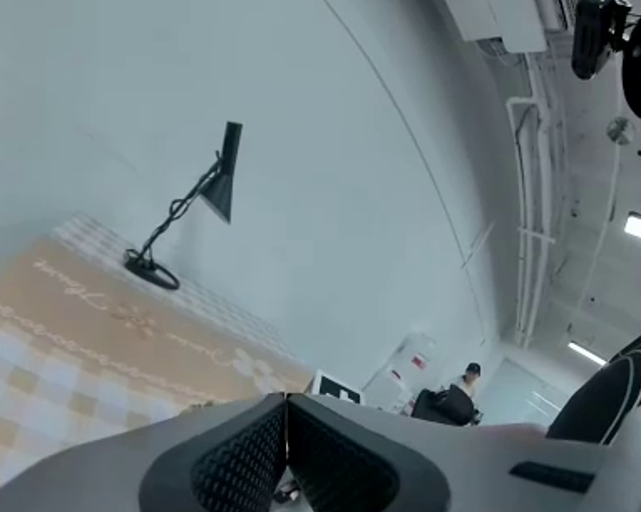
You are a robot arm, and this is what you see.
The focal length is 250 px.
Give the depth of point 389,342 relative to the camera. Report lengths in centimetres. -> 201.5 cm
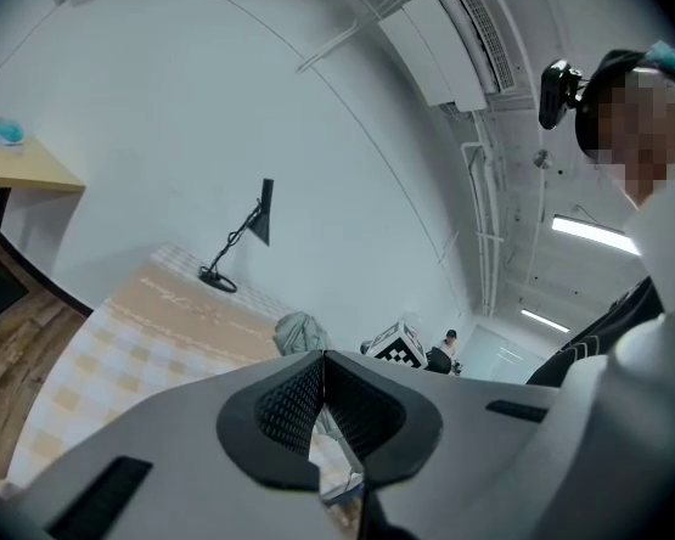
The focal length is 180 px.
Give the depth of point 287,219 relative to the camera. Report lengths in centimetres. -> 109.7 cm
